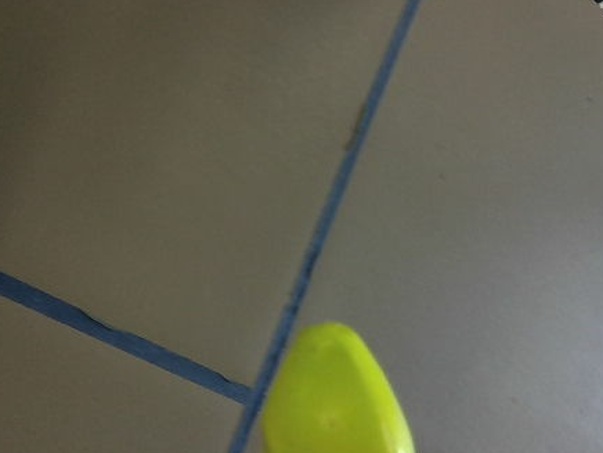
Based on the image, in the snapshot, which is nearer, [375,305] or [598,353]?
[375,305]

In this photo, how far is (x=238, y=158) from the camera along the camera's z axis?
369mm

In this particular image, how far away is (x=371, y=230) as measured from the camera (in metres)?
0.420

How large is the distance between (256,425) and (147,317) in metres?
0.094

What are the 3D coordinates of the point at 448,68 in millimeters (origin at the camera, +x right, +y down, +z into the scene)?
(103, -111, 453)

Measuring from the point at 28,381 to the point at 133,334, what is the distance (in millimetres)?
56

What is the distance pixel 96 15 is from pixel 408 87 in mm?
210

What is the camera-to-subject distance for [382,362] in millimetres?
424

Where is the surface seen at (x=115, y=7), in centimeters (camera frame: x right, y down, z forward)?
(-9.8, -11.6, 33.1)

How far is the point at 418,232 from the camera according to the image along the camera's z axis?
440mm

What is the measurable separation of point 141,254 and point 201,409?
0.306ft

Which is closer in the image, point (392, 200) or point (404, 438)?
point (404, 438)

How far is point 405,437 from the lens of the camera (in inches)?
6.57

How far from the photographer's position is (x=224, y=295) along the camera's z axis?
36.6 cm

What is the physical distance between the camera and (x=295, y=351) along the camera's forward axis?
0.629 ft

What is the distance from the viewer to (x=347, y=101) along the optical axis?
40.9 cm

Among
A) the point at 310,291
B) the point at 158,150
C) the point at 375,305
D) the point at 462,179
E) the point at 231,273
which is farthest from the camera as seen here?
the point at 462,179

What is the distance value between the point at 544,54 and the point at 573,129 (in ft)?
0.214

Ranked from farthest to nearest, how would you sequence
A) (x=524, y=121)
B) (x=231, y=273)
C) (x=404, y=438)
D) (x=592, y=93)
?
(x=592, y=93)
(x=524, y=121)
(x=231, y=273)
(x=404, y=438)

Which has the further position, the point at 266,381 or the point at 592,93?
the point at 592,93

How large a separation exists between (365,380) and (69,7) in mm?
253

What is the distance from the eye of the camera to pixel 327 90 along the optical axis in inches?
15.78

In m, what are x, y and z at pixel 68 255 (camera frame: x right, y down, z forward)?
(-0.118, 0.015, 0.321)
